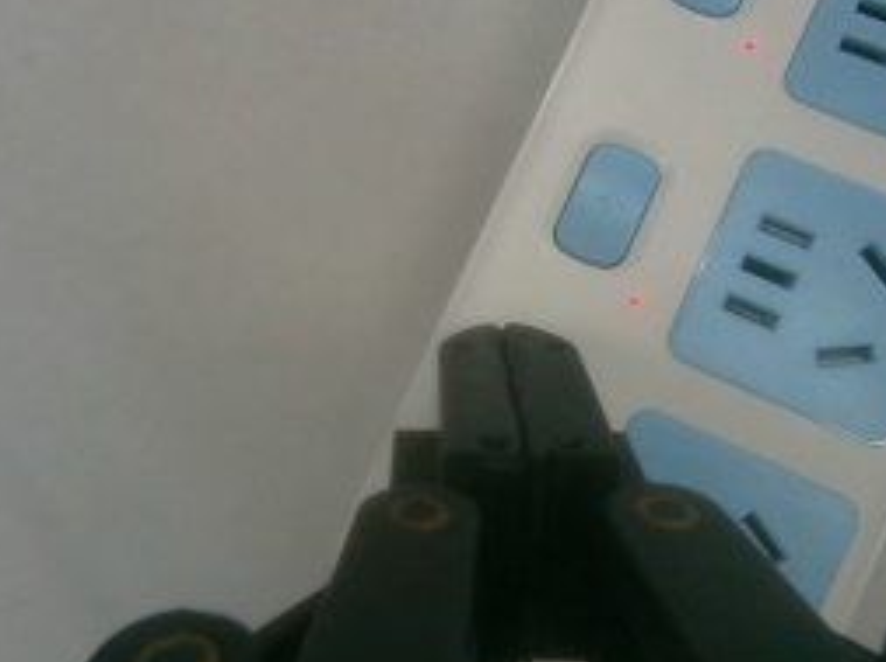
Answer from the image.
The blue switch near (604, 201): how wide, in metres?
~0.012 m
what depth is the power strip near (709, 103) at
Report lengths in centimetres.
~11.2 cm
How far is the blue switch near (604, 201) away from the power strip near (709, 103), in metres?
~0.021 m
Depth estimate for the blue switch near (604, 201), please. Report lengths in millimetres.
~113 mm
